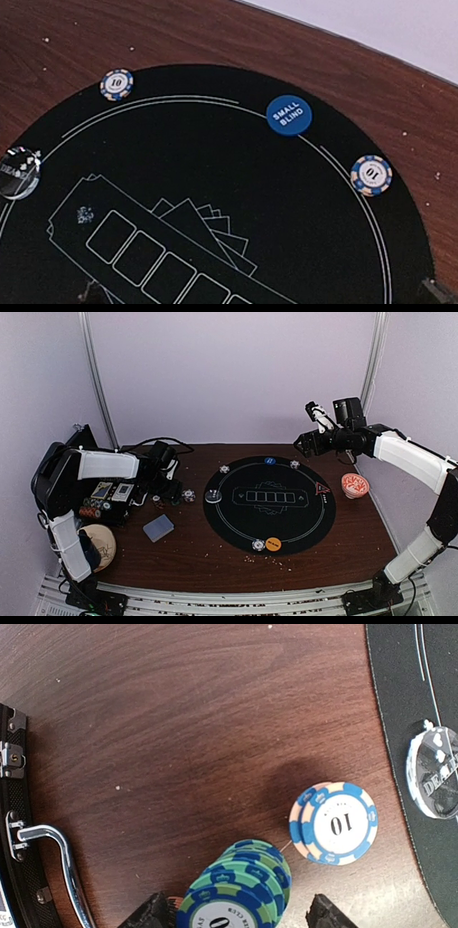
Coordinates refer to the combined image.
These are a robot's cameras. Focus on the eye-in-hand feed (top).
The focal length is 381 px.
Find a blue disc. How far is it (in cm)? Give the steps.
Location: (288, 115)
Edges: (266, 115), (312, 115)
Size in the image = 312 - 266 = 46 px
Actual size ≈ 5.0 cm
Distance = focal length · actual size / size in the image = 381 · 5.0 / 46 = 41.4 cm
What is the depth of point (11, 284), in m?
0.296
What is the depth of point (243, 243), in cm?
33.0
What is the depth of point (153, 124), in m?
0.397
